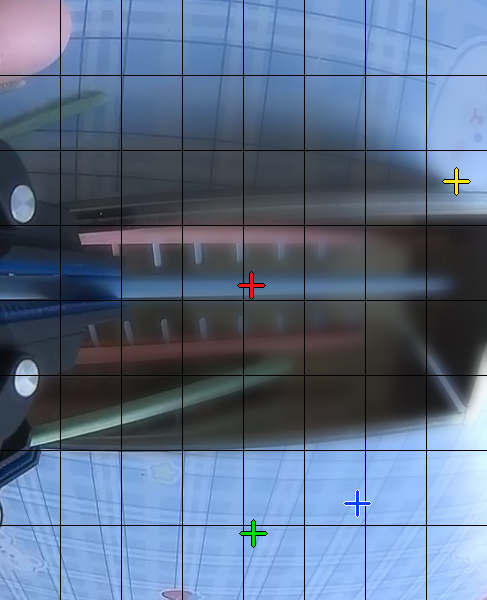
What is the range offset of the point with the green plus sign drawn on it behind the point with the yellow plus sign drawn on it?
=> 3.8 in
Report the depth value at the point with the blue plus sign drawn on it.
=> 9.9 in
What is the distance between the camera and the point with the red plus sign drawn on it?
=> 5.3 in
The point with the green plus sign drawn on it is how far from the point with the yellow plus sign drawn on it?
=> 9.1 in
